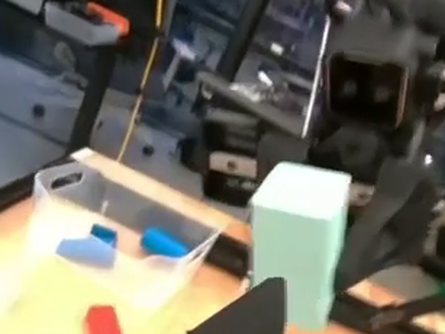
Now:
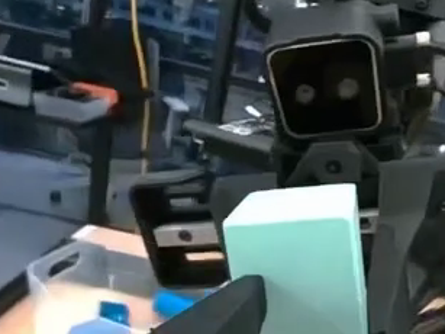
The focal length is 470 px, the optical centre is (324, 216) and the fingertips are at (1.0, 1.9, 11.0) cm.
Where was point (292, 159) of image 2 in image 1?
[324, 132]
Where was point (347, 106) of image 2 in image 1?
[377, 106]
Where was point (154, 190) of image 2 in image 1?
[219, 126]
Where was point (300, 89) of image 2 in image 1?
[347, 82]
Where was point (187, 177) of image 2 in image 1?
[245, 124]
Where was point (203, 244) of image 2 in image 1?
[243, 175]
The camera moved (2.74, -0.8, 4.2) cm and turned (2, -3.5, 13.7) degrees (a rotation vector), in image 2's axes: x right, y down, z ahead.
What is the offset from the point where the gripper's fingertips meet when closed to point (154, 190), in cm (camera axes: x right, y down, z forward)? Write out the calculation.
Match in image 1: (219, 126)
Lens distortion: small
Corrected for the turn = (219, 126) rotated by (-2, 3.5, -13.7) degrees = (233, 167)
Disparity in x = 233 - 154 = 79 px
Pixels from centre = 233 - 324 = -91 px
Depth = (focal length * move right - pixels from centre * move ahead) / disparity = (470 * 2.74 - (-91) * 4.2) / 79 = (1287.8 - (-382.2)) / 79 = 1670 / 79 = 21.1 cm
Right of the camera = (x - centre x) * depth / focal length = (154 - 324) * 21.1 / 470 = -7.6 cm
Down from the camera = (y - centre y) * depth / focal length = (190 - 216) * 21.1 / 470 = -1.2 cm
From the fingertips = (right, down, depth) - fingertips = (-7.6, -1.2, 21.1) - (1.0, 1.9, 11.0) = (-8.6, -3.1, 10.1) cm
Would closing now pinch that exact spot? no
